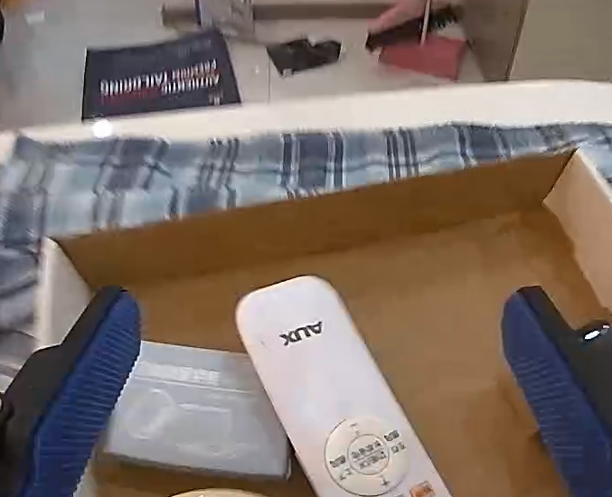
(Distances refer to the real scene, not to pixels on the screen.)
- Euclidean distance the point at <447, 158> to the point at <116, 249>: 18 centimetres
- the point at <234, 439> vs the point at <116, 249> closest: the point at <234, 439>
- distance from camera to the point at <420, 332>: 23 centimetres
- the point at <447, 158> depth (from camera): 29 centimetres
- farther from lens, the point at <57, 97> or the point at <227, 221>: the point at <57, 97>
